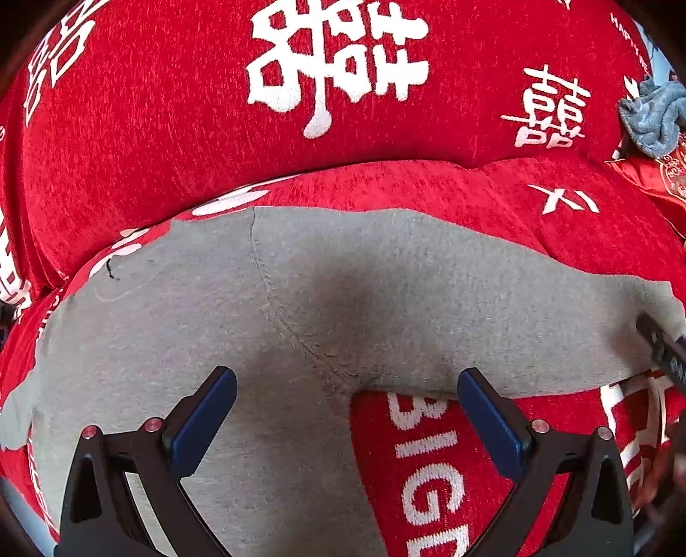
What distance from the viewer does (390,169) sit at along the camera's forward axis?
11.07 inches

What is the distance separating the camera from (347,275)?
0.174 m

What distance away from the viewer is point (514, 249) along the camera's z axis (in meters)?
0.184

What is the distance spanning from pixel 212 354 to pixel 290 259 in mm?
88

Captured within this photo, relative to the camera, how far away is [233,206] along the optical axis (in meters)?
0.269

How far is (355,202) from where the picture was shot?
24.4 centimetres

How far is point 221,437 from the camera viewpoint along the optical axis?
0.120 metres

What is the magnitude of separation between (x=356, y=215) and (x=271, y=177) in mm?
146

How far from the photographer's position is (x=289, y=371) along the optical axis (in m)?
0.140

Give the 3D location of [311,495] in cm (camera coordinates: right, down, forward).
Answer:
(-1.7, 9.9, 10.0)

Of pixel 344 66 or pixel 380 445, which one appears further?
pixel 344 66

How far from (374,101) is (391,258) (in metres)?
0.175

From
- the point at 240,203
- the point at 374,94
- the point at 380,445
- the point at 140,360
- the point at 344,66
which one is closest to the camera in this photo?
the point at 380,445

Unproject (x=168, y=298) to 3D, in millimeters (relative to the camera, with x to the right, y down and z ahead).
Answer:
(-151, 5, 189)

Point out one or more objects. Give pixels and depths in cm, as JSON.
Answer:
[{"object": "red sofa seat", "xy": [450, 188], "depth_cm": 25.4}]

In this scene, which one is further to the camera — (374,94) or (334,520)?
(374,94)

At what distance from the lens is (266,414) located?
0.127 metres
